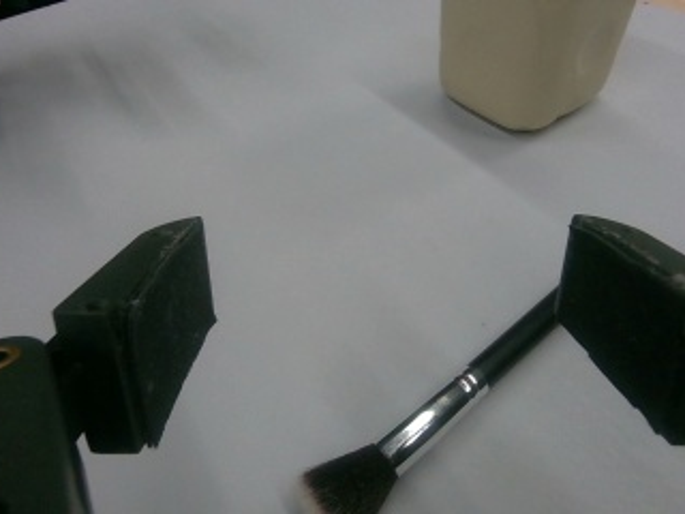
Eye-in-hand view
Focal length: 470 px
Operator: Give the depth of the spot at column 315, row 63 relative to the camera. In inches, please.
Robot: around 13.8 inches
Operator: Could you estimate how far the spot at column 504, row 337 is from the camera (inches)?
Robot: around 7.0 inches
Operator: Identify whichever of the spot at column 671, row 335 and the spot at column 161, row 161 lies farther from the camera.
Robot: the spot at column 161, row 161
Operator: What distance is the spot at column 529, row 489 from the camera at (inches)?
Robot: around 5.7 inches
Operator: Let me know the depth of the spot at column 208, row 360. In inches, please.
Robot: around 7.6 inches
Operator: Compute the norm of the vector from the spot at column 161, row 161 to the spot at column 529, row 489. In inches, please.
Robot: around 10.4 inches
